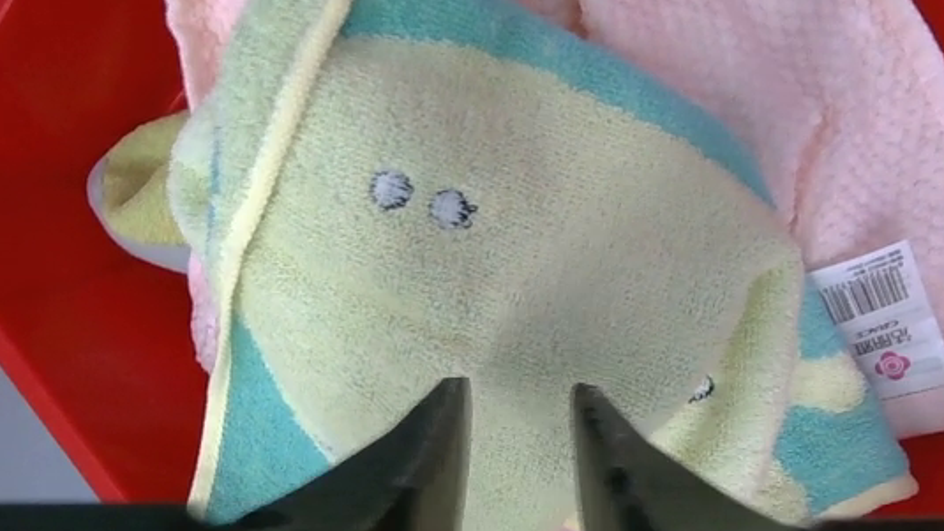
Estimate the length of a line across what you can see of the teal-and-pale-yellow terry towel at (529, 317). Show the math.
True size ≈ 22.2 cm
Edge pixels: (173, 157), (911, 490)
Size in the image = √((911 - 173)² + (490 - 157)²) = 810 px
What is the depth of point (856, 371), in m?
0.19
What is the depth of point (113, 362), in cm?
25.0
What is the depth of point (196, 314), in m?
0.26
